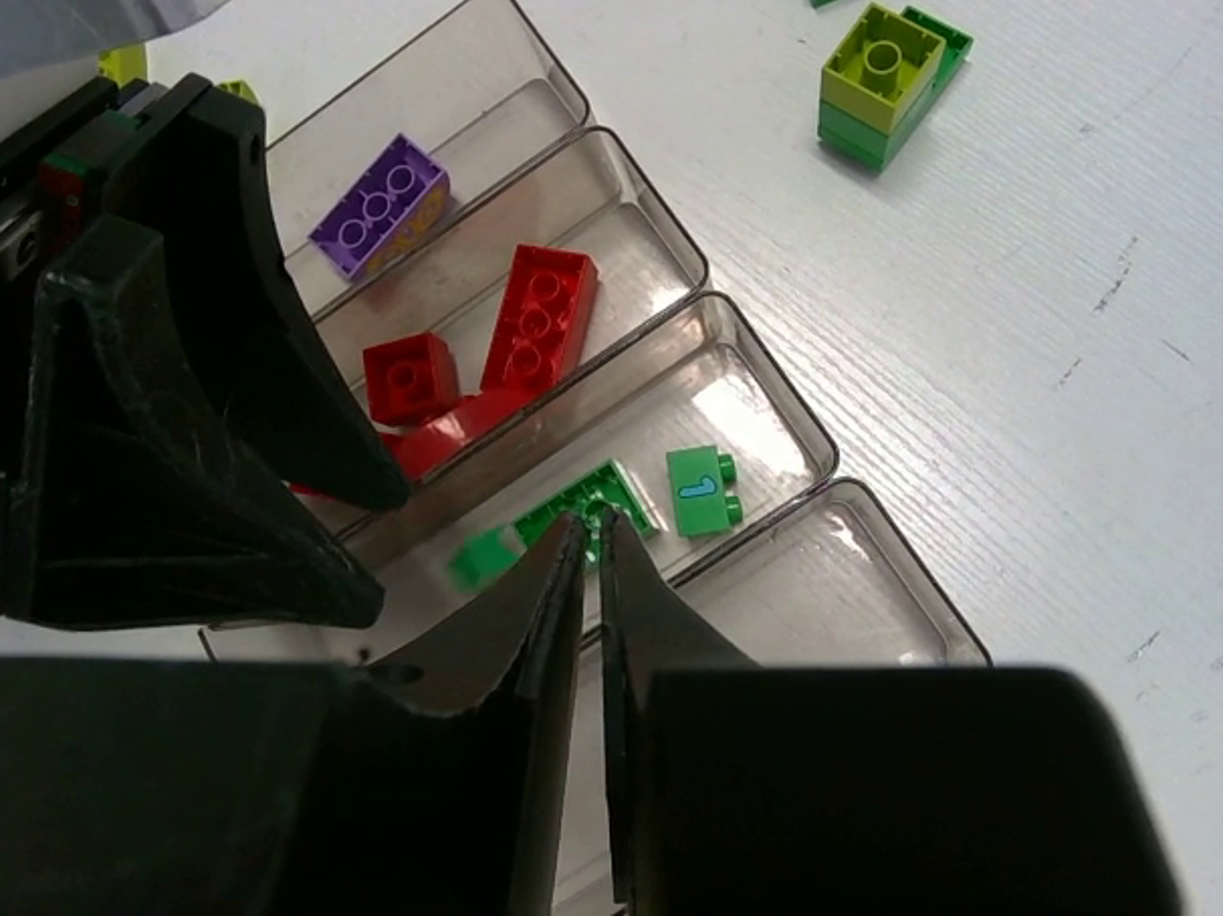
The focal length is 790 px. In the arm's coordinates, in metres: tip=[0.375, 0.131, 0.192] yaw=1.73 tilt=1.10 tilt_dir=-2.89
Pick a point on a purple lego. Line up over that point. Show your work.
Purple lego: pixel (394, 204)
Going straight down, the gripper lands at: (691, 574)
Offset right in the image ≈ -0.127 m
Offset up in the image ≈ 0.161 m
Image right, in the arm's axes = (cos(yaw), sin(yaw)) = (cos(1.73), sin(1.73)) = (-0.159, 0.987)
Image up, in the arm's axes = (-sin(yaw), cos(yaw)) = (-0.987, -0.159)
Move = offset right × image right + offset up × image up = -0.127 × (-0.159, 0.987) + 0.161 × (-0.987, -0.159) = (-0.139, -0.151) m
Goal = tip + move = (0.375, 0.131) + (-0.139, -0.151) = (0.236, -0.020) m
Length of the move = √((-0.139)² + (-0.151)²) = 0.205 m
Lined up to begin with (within 0.02 m)? 0.205 ≥ 0.02, so no
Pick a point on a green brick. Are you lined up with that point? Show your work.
Green brick: pixel (699, 471)
Going straight down, the gripper lands at: (691, 574)
Offset right in the image ≈ 0.007 m
Offset up in the image ≈ 0.036 m
Image right, in the arm's axes = (cos(yaw), sin(yaw)) = (cos(1.73), sin(1.73)) = (-0.159, 0.987)
Image up, in the arm's axes = (-sin(yaw), cos(yaw)) = (-0.987, -0.159)
Move = offset right × image right + offset up × image up = 0.007 × (-0.159, 0.987) + 0.036 × (-0.987, -0.159) = (-0.037, 0.001) m
Goal = tip + move = (0.375, 0.131) + (-0.037, 0.001) = (0.338, 0.132) m
Length of the move = √((-0.037)² + 0.001²) = 0.037 m
Lined up (within 0.02 m)? 0.037 ≥ 0.02, so no
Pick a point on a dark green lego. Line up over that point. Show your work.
Dark green lego: pixel (600, 491)
Going straight down, the gripper lands at: (691, 574)
Offset right in the image ≈ -0.034 m
Offset up in the image ≈ 0.032 m
Image right, in the arm's axes = (cos(yaw), sin(yaw)) = (cos(1.73), sin(1.73)) = (-0.159, 0.987)
Image up, in the arm's axes = (-sin(yaw), cos(yaw)) = (-0.987, -0.159)
Move = offset right × image right + offset up × image up = -0.034 × (-0.159, 0.987) + 0.032 × (-0.987, -0.159) = (-0.026, -0.039) m
Goal = tip + move = (0.375, 0.131) + (-0.026, -0.039) = (0.349, 0.092) m
Length of the move = √((-0.026)² + (-0.039)²) = 0.047 m
Lined up to begin with (within 0.02 m)? 0.047 ≥ 0.02, so no
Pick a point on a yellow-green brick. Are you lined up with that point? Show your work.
Yellow-green brick: pixel (882, 63)
Going straight down, the gripper lands at: (691, 574)
Offset right in the image ≈ 0.079 m
Offset up in the image ≈ 0.186 m
Image right, in the arm's axes = (cos(yaw), sin(yaw)) = (cos(1.73), sin(1.73)) = (-0.159, 0.987)
Image up, in the arm's axes = (-sin(yaw), cos(yaw)) = (-0.987, -0.159)
Move = offset right × image right + offset up × image up = 0.079 × (-0.159, 0.987) + 0.186 × (-0.987, -0.159) = (-0.196, 0.048) m
Goal = tip + move = (0.375, 0.131) + (-0.196, 0.048) = (0.179, 0.179) m
Length of the move = √((-0.196)² + 0.048²) = 0.202 m
Lined up (within 0.02 m)? 0.202 ≥ 0.02, so no
